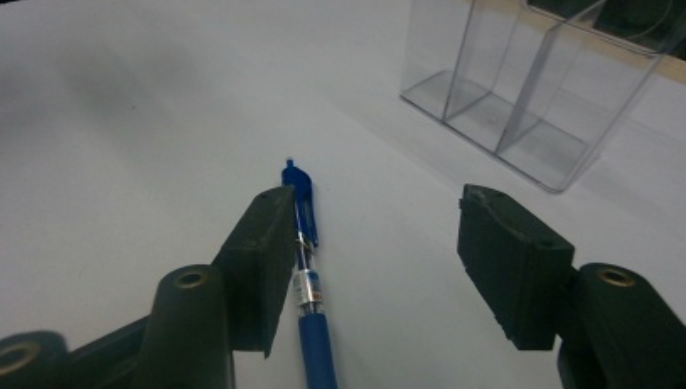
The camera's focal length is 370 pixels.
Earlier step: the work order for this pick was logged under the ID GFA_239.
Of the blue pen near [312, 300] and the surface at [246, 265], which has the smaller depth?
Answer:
the surface at [246, 265]
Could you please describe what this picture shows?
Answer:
Two dark gripper fingers are open above a white surface, with a blue pen near the left finger and a clear divided container at the upper right.
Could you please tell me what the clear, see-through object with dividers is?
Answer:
A transparent compartment organizer
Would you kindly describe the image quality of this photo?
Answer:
The photo is somewhat dim and slightly soft, with a little grain.
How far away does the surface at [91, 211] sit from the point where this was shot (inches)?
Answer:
about 7.7 inches
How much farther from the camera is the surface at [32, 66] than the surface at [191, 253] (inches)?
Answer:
about 4.3 inches
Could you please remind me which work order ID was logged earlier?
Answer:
GFA_239
